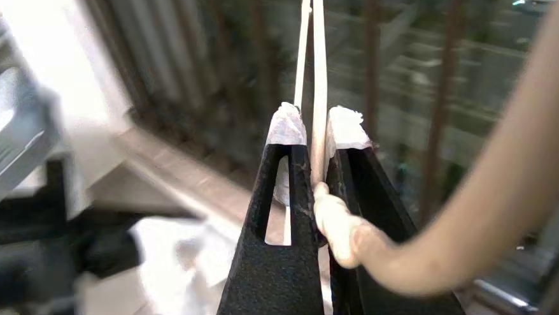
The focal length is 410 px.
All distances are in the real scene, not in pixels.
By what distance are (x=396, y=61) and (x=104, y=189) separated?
142.8cm

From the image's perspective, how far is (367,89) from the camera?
800mm

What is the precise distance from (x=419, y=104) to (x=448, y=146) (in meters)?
0.097

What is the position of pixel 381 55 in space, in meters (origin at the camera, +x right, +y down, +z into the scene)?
(0.180, -0.183, 0.728)

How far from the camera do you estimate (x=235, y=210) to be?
4.664 feet

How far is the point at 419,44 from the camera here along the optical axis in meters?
0.669

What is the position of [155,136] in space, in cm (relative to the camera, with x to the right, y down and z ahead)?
(-54.1, -9.5, 179.1)

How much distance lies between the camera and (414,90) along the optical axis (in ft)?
2.409

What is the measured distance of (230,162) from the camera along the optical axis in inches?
56.73

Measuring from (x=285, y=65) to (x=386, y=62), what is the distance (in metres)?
0.265

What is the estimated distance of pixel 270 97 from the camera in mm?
1037

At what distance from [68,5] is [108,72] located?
11.79 inches

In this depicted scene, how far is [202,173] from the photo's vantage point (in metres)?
1.596

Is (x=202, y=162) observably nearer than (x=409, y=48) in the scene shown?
No

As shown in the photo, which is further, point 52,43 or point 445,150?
point 52,43

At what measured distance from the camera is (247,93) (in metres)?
1.104

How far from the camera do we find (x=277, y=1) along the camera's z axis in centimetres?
82.0

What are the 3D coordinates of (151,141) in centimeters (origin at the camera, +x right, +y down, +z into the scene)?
(-55.8, -7.3, 180.3)

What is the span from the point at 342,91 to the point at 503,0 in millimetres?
366

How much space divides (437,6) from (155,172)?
4.479ft
